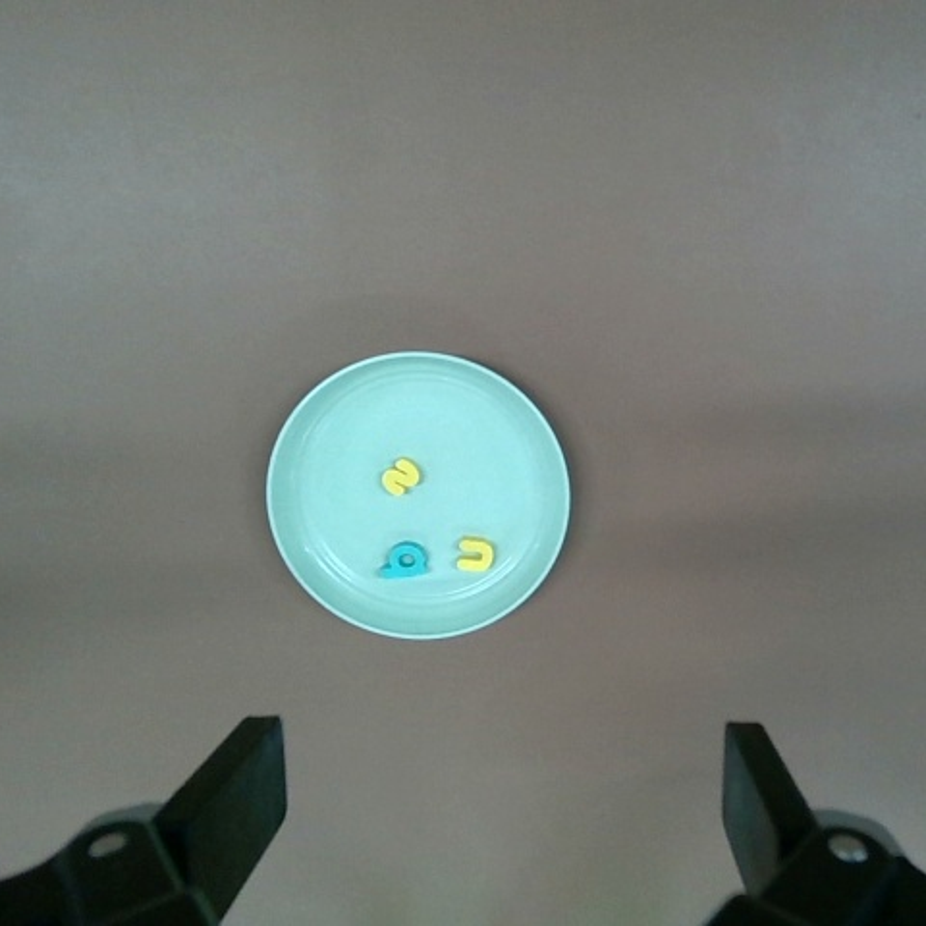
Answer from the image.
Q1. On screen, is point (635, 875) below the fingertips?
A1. yes

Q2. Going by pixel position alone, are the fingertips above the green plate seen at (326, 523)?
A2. no

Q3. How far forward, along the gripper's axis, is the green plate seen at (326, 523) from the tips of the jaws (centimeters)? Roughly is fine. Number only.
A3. 35

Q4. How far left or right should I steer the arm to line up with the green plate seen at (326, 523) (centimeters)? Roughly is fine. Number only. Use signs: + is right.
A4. -15

